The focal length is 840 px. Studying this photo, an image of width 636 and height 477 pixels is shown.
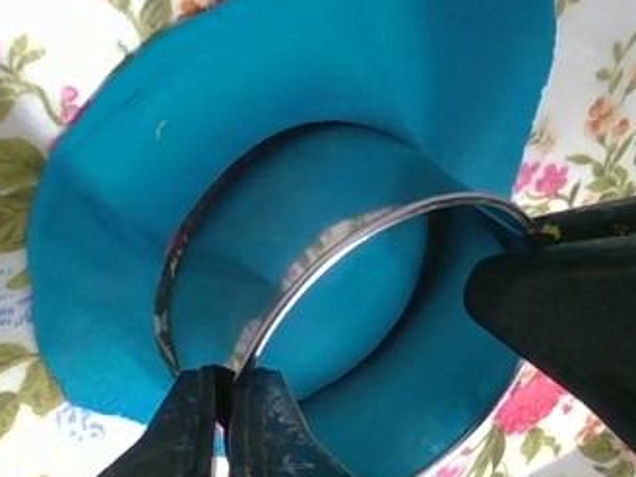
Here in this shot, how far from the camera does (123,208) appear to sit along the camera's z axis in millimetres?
141

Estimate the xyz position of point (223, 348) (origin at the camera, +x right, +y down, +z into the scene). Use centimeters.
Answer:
(-1.6, 1.9, 14.1)

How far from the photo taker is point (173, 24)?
0.13 meters

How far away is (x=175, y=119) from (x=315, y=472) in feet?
0.23

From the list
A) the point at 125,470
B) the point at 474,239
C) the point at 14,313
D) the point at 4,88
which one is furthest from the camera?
the point at 474,239

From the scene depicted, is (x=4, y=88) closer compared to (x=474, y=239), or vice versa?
(x=4, y=88)

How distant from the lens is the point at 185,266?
0.15m

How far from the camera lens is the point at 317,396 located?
17.9cm

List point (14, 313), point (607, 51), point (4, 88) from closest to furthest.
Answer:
point (4, 88)
point (14, 313)
point (607, 51)

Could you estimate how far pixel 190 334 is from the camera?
0.490ft

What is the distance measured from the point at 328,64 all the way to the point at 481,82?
0.04 meters

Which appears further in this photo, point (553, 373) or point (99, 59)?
point (553, 373)

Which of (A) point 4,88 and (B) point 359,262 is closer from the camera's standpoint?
(A) point 4,88

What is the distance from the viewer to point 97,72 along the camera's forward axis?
12.9 centimetres

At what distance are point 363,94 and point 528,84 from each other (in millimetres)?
41

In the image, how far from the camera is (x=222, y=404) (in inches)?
4.81

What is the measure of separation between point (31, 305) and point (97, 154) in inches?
1.21

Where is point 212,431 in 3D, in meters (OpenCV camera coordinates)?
(-0.014, 0.025, 0.106)

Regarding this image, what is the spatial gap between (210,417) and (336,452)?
68 mm

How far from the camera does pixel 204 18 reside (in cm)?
13.3

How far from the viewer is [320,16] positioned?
14.3 cm

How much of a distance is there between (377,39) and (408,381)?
72 millimetres

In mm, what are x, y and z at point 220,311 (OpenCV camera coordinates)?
(-17, 13, 143)
